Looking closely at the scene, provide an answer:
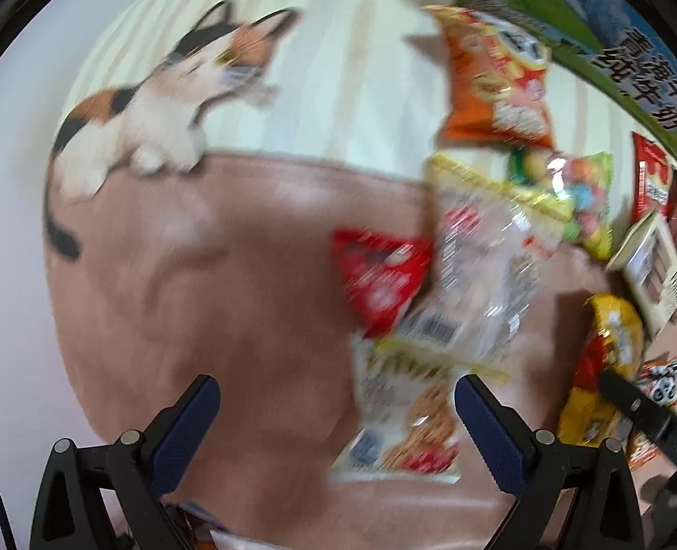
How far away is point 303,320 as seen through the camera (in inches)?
6.94

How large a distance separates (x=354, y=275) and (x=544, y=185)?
13.6 cm

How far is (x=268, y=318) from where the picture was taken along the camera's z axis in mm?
179

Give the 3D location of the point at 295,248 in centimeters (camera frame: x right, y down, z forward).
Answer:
(-2.6, -1.6, 17.4)

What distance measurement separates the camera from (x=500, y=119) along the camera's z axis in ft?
0.42

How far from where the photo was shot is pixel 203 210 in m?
0.18

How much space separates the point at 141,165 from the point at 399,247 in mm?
197

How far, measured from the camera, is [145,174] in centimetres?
17.3

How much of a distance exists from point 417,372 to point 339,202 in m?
0.11

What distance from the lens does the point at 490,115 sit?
0.424ft

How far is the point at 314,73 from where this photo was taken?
0.16 m

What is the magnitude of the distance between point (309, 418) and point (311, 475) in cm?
5.4

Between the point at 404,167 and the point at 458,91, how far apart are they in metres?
0.06

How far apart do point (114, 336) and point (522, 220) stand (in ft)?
1.06

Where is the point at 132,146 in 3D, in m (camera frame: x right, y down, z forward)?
(-0.164, -0.105, 0.168)

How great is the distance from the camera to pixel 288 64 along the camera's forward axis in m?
0.16

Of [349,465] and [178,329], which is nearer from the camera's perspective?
[349,465]

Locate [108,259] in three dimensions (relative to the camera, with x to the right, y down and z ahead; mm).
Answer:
(-192, -16, 183)

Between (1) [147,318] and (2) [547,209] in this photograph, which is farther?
(1) [147,318]

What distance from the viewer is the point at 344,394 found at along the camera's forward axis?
6.88 inches

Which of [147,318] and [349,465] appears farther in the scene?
[147,318]
